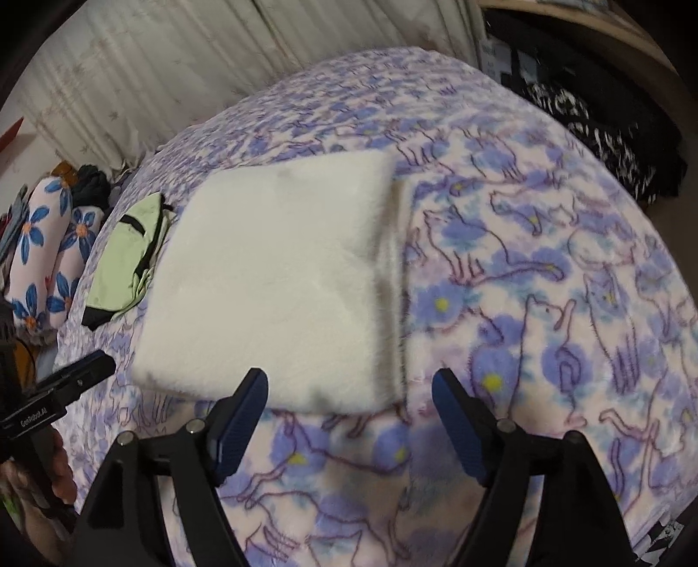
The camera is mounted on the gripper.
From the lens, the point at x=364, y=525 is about 0.140 meters away.
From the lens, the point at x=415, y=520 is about 0.126 meters away.
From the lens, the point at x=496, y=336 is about 0.178 meters away.
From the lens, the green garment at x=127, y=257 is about 0.431 meters away.
